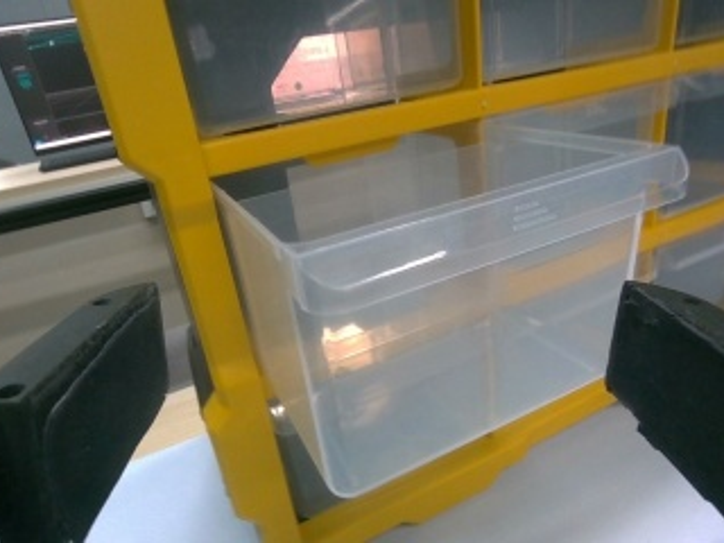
Would you say the surface at (48,356) lies more than 100 millimeters from where the camera is? Yes or no? No
Report the depth value at the surface at (78,347). 67 millimeters
Range to the surface at (440,494)? 265 millimeters
From where this photo was taken, how far away is the surface at (580,55)? 237 millimeters
The surface at (78,347) from the surface at (440,494), distance? 240 millimeters
Distance from the surface at (632,159) to the surface at (308,87)? 110 millimeters
